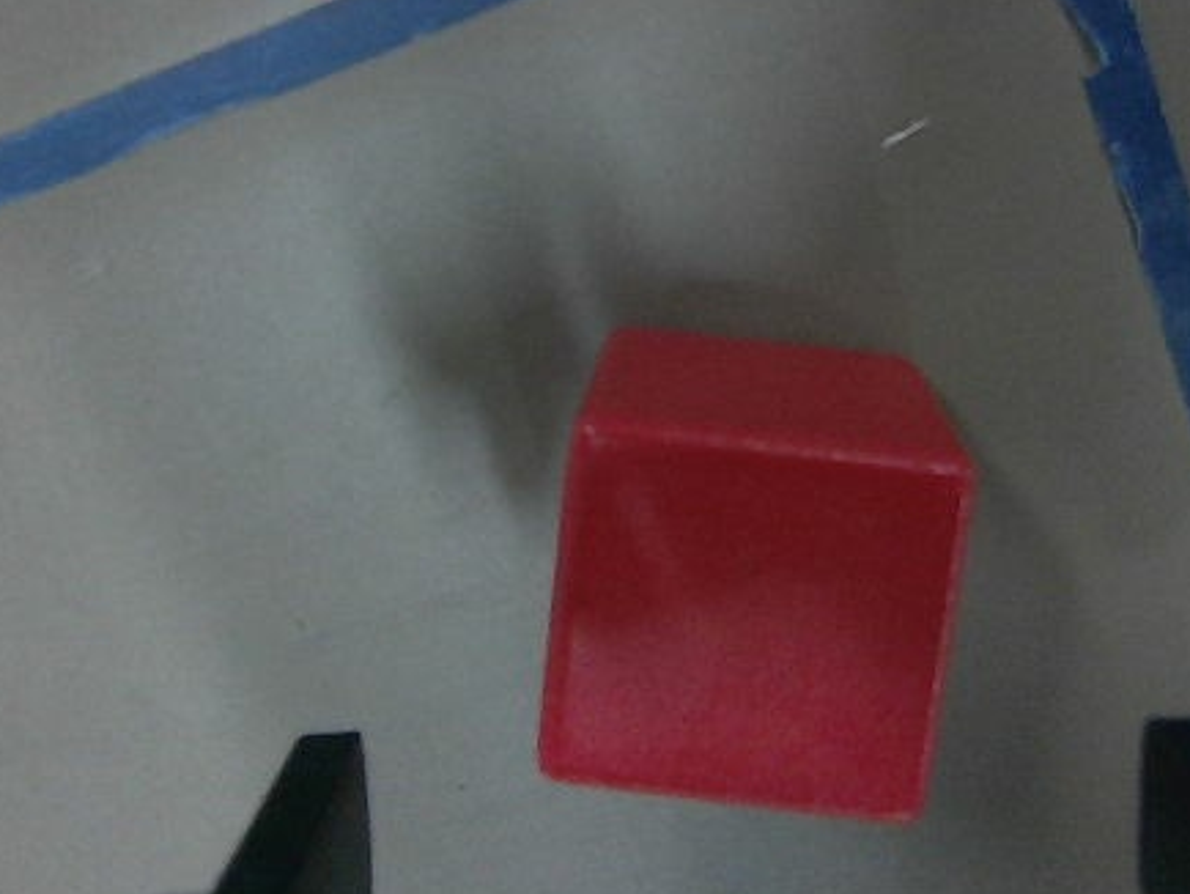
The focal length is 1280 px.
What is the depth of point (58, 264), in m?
0.203
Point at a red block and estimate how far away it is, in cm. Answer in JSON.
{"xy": [763, 527], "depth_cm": 15.4}
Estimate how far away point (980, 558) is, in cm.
20.6
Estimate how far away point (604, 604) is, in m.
0.157
